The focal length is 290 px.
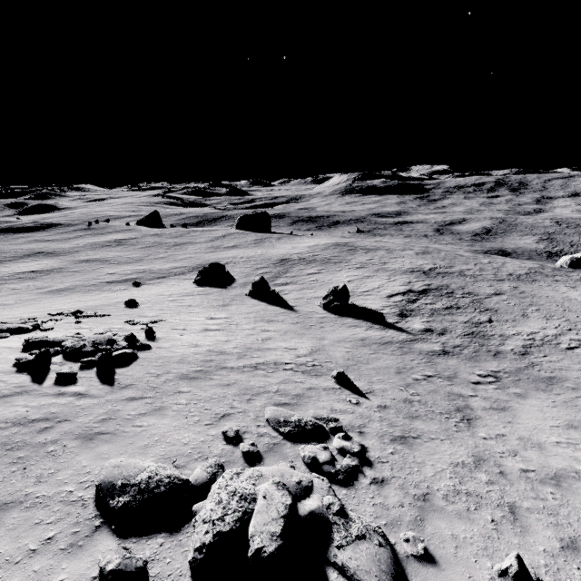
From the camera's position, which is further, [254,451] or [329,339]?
[329,339]

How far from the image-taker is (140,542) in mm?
5398

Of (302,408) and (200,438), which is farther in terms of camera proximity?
(302,408)

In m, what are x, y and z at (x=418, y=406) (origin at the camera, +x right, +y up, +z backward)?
(5.33, -4.84, -12.14)

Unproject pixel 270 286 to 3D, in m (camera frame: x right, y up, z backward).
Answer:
(-2.35, 0.49, -35.03)

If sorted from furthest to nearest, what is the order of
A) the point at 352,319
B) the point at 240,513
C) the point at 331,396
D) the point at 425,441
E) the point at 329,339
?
the point at 352,319 → the point at 329,339 → the point at 331,396 → the point at 425,441 → the point at 240,513

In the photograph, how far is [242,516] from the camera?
574cm

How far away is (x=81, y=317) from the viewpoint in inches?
873

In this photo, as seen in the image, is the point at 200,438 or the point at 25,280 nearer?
the point at 200,438

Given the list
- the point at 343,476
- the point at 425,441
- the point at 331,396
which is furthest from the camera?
the point at 331,396

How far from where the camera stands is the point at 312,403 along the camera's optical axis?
444 inches

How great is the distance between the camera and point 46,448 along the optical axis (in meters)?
7.43

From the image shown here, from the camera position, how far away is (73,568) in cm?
484

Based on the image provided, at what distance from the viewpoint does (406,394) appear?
13023mm

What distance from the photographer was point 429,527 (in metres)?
6.57

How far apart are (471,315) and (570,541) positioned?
20493 mm

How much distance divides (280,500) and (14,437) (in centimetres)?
728

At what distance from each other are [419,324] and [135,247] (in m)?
69.6

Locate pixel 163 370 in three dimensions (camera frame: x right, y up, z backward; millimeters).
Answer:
(-5453, -3459, -12508)

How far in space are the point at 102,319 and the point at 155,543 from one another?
20005 millimetres

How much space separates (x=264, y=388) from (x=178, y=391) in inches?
132

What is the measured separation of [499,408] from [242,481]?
38.4ft

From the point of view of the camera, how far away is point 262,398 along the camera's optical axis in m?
11.2
